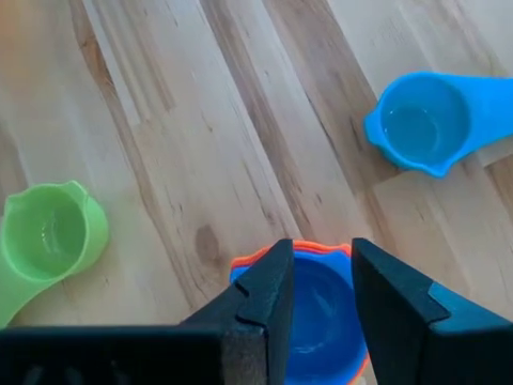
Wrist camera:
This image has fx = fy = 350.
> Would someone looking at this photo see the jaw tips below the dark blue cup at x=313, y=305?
No.
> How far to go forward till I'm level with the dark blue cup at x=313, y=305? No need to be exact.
The axial distance from the jaws to the dark blue cup at x=313, y=305 is 8 centimetres.
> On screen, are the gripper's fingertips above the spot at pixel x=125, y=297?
Yes.
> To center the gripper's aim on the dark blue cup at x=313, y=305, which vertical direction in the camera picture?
From the wrist cam's viewpoint, getting the tool on the dark blue cup at x=313, y=305 means going down.
